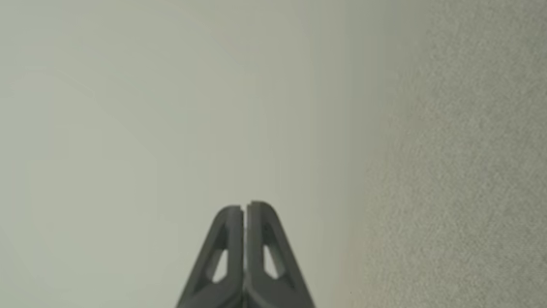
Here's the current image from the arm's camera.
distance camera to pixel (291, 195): 83.1 centimeters
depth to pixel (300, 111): 73.6 centimeters
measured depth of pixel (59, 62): 67.4 centimeters
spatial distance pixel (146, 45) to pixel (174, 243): 39.3 centimeters
